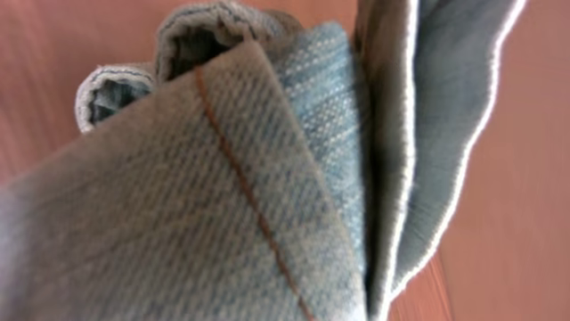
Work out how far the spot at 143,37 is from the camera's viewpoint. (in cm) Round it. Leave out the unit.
20
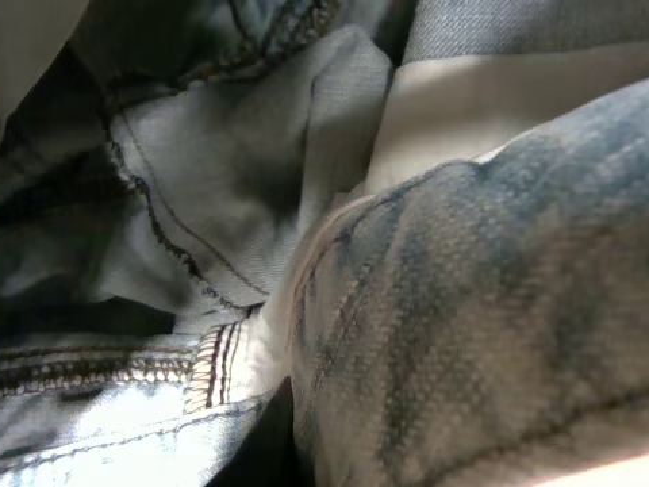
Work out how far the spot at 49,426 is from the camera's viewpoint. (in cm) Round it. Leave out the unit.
14
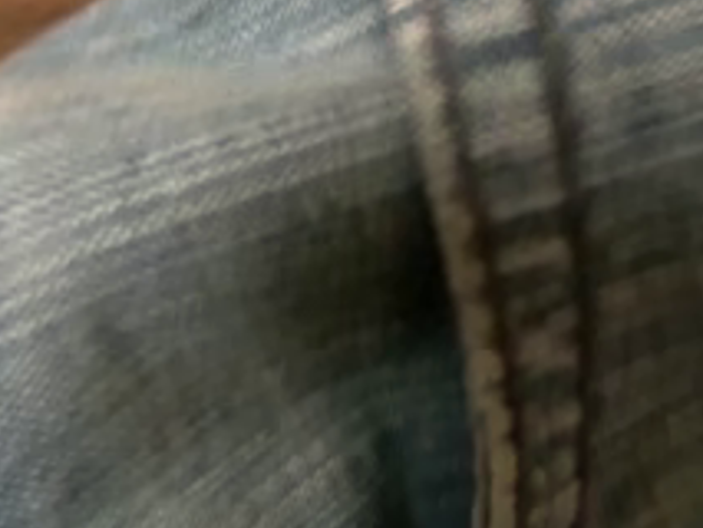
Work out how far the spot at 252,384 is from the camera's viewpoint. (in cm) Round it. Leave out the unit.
10
